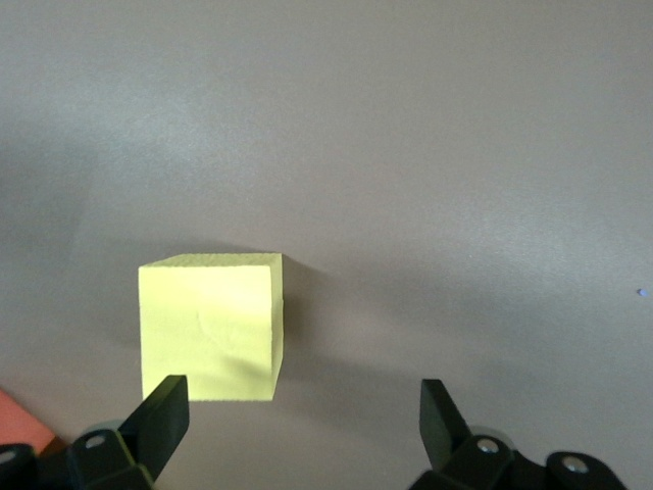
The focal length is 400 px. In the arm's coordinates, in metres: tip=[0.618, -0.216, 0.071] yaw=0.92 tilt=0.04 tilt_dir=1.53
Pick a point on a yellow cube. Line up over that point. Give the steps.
Yellow cube: pixel (209, 326)
Going straight down, the gripper lands at: (309, 342)
Offset right in the picture ≈ -0.044 m
Offset up in the picture ≈ 0.027 m
Picture right, in the arm's axes = (cos(yaw), sin(yaw)) = (cos(0.92), sin(0.92)) = (0.606, 0.796)
Picture up, in the arm's axes = (-sin(yaw), cos(yaw)) = (-0.796, 0.606)
Move = offset right × picture right + offset up × picture up = -0.044 × (0.606, 0.796) + 0.027 × (-0.796, 0.606) = (-0.048, -0.019) m
Goal = tip + move = (0.618, -0.216) + (-0.048, -0.019) = (0.570, -0.235) m
Distance to move = √((-0.048)² + (-0.019)²) = 0.052 m
Already lined up (within 0.02 m)? 0.052 ≥ 0.02, so no
